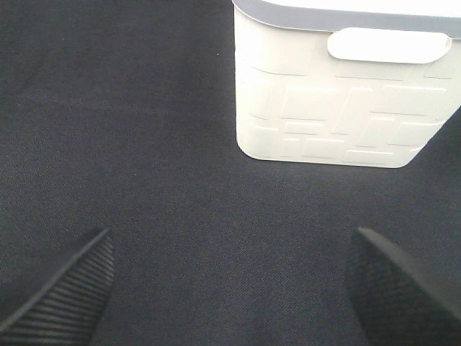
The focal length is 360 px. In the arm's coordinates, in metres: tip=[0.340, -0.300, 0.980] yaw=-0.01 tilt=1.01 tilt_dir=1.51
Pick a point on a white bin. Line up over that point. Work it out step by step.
White bin: pixel (339, 101)
Where the gripper would land: below the picture
Gap right in the picture: about 0.112 m
Gap up in the picture: about 0.193 m
Picture right, in the arm's axes = (cos(yaw), sin(yaw)) = (cos(-0.01), sin(-0.01)) = (1.000, -0.010)
Picture up, in the arm's axes = (-sin(yaw), cos(yaw)) = (0.010, 1.000)
Move = gap right * picture right + gap up * picture up = 0.112 * (1.000, -0.010) + 0.193 * (0.010, 1.000) = (0.114, 0.192) m
New position = tip + move = (0.340, -0.300) + (0.114, 0.192) = (0.454, -0.108) m
Distance to move = sqrt(0.114^2 + 0.192^2) = 0.223 m
Lined up before the move (within 0.02 m)? 0.223 >= 0.02, so no
